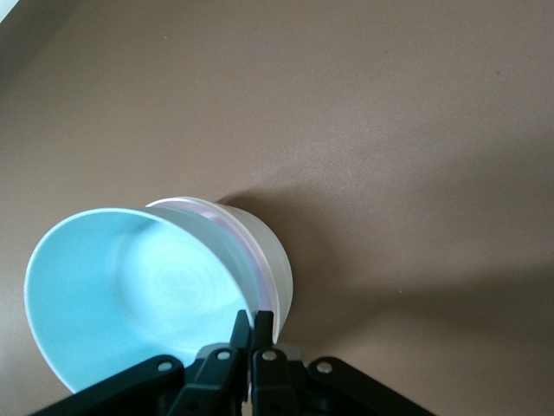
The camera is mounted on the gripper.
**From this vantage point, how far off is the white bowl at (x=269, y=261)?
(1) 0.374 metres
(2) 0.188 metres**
(2)

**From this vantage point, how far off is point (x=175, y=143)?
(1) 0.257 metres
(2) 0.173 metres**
(1)

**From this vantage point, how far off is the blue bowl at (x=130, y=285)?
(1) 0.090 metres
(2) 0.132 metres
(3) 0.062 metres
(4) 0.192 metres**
(4)

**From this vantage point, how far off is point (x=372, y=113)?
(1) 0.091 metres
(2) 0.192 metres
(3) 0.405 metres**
(2)

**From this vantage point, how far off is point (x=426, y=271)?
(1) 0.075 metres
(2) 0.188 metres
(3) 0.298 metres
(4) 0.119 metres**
(2)

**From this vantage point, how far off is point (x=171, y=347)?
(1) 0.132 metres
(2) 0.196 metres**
(2)

